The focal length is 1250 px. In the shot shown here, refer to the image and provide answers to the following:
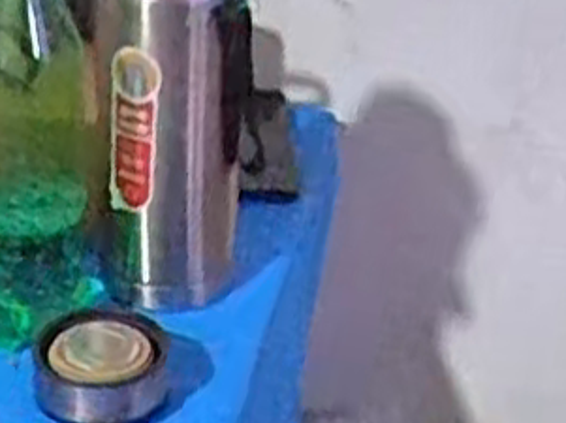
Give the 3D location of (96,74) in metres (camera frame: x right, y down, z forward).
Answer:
(-0.103, -0.076, 0.689)

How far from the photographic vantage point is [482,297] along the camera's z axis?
1034 millimetres

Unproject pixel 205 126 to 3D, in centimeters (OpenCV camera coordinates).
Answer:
(-4.2, -4.6, 68.0)

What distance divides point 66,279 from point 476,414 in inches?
21.18

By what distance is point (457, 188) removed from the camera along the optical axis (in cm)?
94.5

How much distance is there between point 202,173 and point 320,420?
0.408 metres

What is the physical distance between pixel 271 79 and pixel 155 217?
0.294 metres

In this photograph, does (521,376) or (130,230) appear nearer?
(130,230)

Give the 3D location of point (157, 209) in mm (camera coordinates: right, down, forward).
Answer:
(-69, -1, 681)

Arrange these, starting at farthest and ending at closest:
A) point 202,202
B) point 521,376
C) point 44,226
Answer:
point 521,376
point 202,202
point 44,226

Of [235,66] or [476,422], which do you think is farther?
[476,422]

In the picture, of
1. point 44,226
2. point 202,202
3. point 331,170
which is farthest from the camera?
point 331,170

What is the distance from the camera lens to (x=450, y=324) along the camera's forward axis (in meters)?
1.036

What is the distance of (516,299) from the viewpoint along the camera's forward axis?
1049mm

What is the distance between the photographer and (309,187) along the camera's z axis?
89.6cm

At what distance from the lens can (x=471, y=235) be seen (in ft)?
3.241

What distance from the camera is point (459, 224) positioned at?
97.4 centimetres

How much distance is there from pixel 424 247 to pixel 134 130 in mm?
374

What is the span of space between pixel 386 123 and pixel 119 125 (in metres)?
0.280

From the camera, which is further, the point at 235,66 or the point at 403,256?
the point at 403,256

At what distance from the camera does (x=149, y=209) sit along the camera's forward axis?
0.678m

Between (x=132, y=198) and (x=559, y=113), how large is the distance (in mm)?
446

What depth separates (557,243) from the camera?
1040 millimetres
